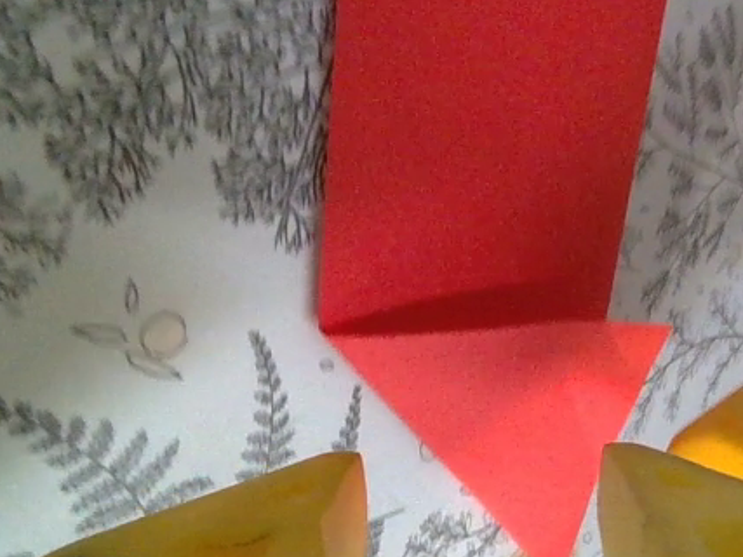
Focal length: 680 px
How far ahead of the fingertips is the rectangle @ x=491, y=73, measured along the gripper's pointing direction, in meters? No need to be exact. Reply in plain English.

For the fingertips to be even with the rectangle @ x=491, y=73, the arm must advance 0.08 meters.

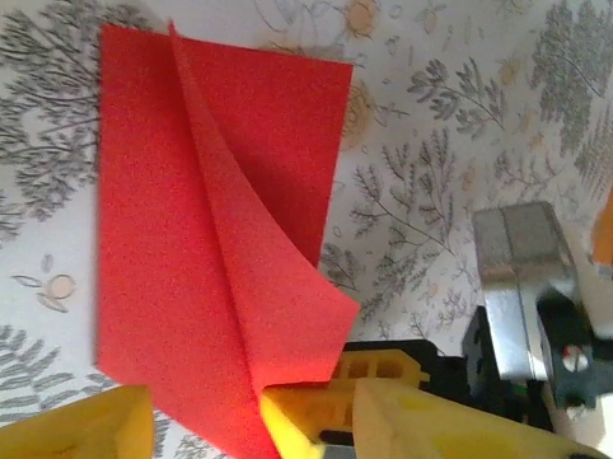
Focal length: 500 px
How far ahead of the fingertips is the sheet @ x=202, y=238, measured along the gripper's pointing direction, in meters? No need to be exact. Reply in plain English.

For the fingertips to be even with the sheet @ x=202, y=238, the arm must advance 0.07 meters.

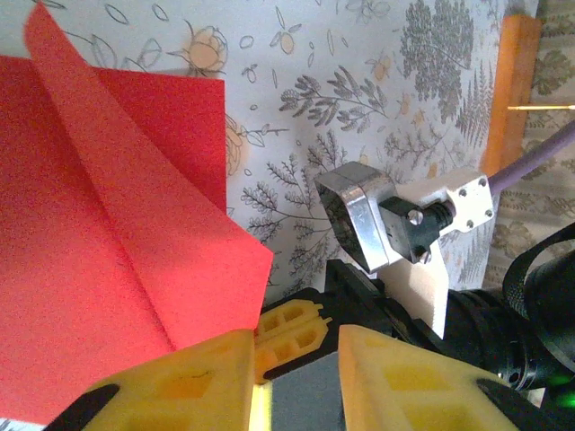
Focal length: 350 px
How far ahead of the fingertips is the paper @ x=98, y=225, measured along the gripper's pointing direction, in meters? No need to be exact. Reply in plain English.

For the fingertips to be even with the paper @ x=98, y=225, the arm must advance 0.04 meters.

